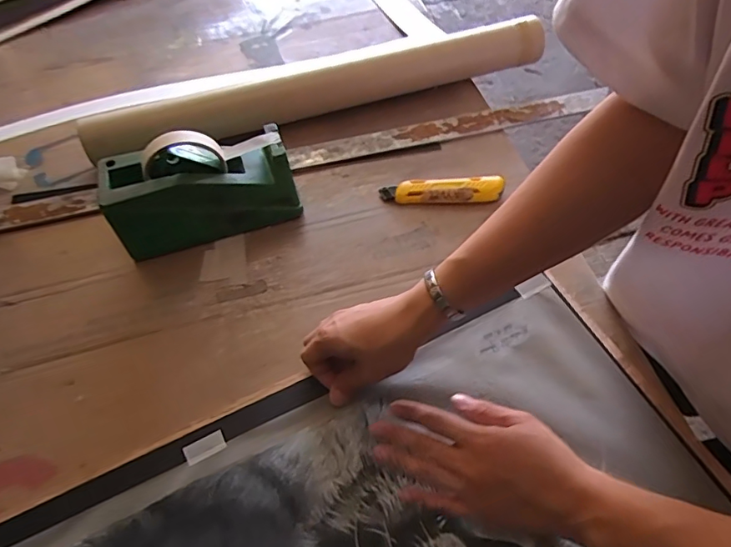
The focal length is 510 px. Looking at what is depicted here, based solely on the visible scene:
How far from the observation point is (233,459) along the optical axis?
1.494 ft

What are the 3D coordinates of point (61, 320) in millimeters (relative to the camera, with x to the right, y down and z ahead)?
(-326, 50, 549)

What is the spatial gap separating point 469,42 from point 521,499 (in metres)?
0.60

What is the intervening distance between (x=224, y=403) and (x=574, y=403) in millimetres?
325

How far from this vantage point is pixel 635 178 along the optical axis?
0.37 m

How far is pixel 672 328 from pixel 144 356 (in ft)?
1.67

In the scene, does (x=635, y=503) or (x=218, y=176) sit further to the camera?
(x=218, y=176)

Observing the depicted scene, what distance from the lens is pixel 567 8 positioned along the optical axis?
0.35 m

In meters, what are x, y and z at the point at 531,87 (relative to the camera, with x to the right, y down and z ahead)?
(0.618, -0.689, 1.903)

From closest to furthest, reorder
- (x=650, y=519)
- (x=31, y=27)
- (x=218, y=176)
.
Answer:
(x=650, y=519)
(x=218, y=176)
(x=31, y=27)

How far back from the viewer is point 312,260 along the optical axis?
0.58 meters

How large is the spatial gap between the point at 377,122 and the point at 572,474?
1.642 feet

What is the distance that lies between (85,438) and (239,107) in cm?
42.9

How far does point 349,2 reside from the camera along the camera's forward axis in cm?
89.1

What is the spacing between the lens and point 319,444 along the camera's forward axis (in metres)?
0.46

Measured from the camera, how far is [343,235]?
1.968ft

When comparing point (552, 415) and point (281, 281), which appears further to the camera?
point (281, 281)

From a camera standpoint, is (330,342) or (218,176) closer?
(330,342)

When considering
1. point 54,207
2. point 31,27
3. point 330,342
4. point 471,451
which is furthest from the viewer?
point 31,27

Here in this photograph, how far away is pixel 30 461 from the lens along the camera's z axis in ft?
1.56

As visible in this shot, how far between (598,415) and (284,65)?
2.014 ft

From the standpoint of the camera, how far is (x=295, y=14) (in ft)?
2.88

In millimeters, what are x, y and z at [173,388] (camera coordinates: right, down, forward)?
(-187, 113, 502)
